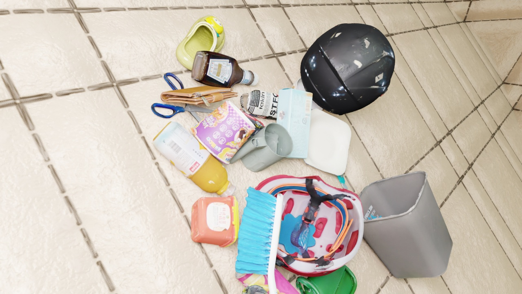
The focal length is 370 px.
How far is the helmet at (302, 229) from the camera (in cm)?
79.9
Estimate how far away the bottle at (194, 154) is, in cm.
75.0
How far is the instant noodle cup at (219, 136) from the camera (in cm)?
78.2
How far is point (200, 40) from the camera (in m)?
0.870
